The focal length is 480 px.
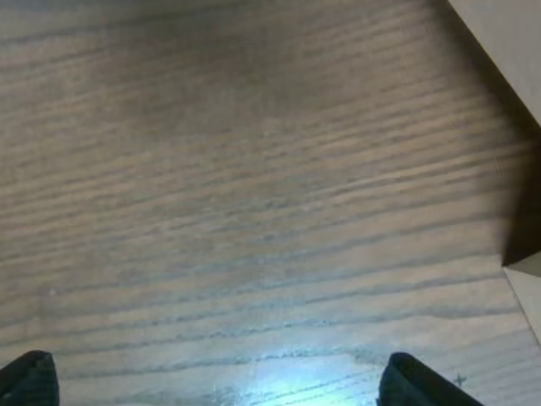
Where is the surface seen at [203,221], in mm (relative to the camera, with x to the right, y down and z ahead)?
(-34, 9, 241)

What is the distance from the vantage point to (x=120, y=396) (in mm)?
239

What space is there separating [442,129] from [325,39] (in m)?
0.073

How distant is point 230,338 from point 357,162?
109mm

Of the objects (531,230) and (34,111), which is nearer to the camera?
(34,111)

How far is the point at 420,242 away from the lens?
0.250 metres

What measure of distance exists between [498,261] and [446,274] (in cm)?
2.6

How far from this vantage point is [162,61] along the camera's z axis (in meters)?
0.238

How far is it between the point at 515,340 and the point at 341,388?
90 mm

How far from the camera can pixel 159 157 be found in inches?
9.40

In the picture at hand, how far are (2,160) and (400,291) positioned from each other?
213 mm

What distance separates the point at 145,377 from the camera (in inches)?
9.44

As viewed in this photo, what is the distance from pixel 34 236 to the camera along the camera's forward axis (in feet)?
0.769

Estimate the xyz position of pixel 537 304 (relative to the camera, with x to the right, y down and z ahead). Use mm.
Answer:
(121, 47, 235)

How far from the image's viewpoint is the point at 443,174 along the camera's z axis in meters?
0.250

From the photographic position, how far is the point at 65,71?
23.4 cm

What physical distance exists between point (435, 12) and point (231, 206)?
0.139m

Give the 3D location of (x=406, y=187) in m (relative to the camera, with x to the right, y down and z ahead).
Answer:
(0.066, -0.008, 0.249)

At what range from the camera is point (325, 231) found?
0.246 metres

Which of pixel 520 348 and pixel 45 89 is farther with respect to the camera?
pixel 520 348
